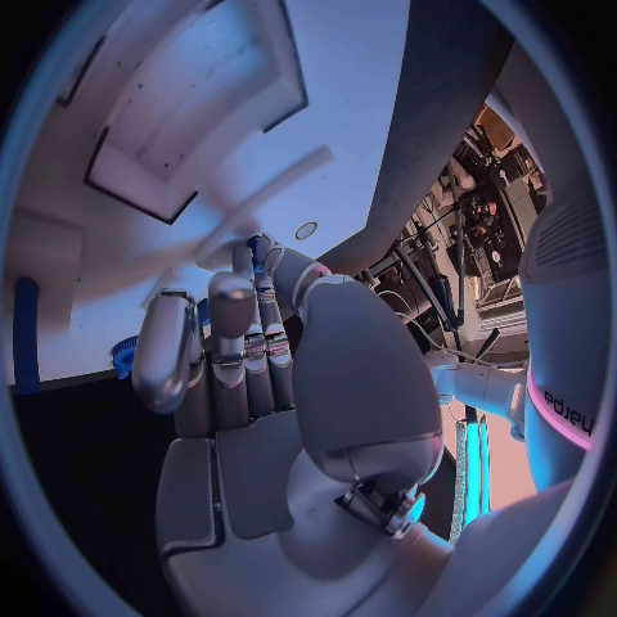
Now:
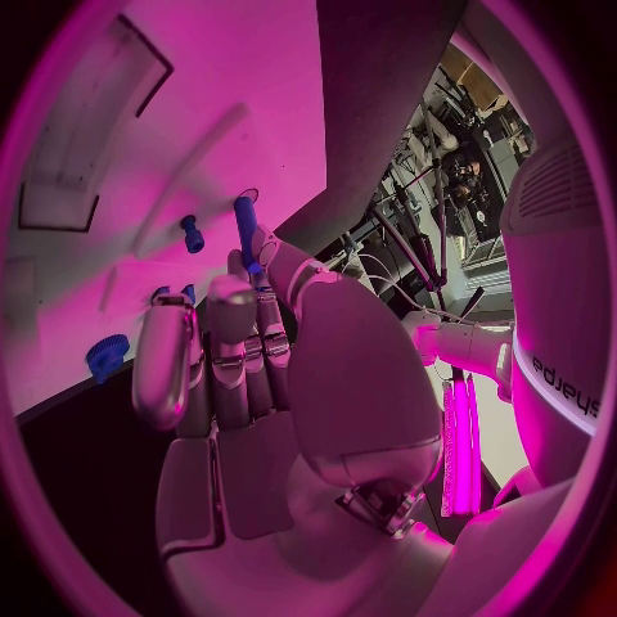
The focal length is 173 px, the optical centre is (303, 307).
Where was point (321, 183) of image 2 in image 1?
[362, 224]
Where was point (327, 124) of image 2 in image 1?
[379, 174]
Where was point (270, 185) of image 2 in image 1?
[324, 221]
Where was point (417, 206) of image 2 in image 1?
[434, 246]
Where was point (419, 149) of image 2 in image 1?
[437, 189]
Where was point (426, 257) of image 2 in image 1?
[444, 298]
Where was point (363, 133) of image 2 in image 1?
[403, 182]
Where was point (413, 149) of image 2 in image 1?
[431, 188]
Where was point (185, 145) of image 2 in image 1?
[274, 172]
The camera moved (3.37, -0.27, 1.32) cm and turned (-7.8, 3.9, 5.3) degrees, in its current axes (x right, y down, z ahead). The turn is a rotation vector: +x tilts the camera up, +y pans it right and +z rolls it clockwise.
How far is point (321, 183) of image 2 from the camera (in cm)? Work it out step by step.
Match in image 1: (362, 224)
Lens distortion: too large to triangulate
Estimated depth ~ 20.1 cm
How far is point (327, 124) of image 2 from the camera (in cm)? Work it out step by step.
Match in image 1: (379, 174)
Lens distortion: too large to triangulate
Estimated depth ~ 11.5 cm
